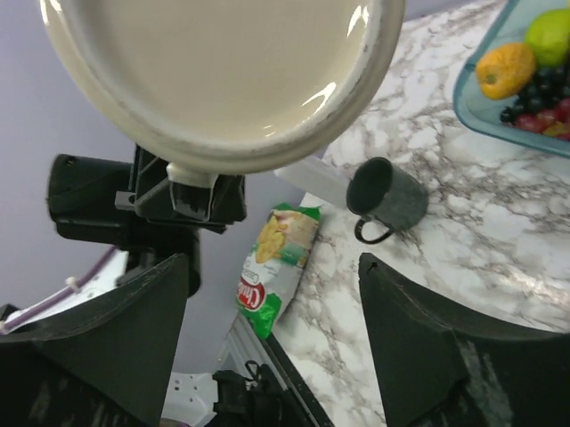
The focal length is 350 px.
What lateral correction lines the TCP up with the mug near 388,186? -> Roughly 143 millimeters to the right for the mug near 388,186.
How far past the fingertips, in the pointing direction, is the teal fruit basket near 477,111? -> About 287 millimeters, forward only.
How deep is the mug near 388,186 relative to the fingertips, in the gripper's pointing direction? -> 249 millimeters forward.
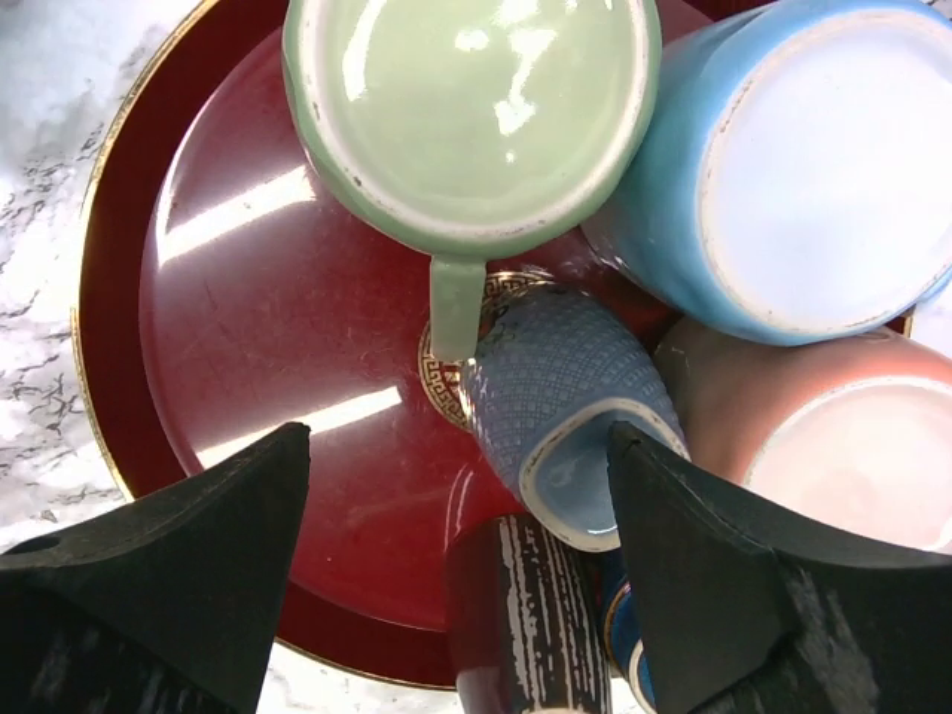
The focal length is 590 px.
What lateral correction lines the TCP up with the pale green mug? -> Roughly 5 millimeters to the right for the pale green mug.
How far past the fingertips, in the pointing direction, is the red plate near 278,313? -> About 75 millimeters, forward only.
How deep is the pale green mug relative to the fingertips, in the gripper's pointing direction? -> 30 millimeters forward.
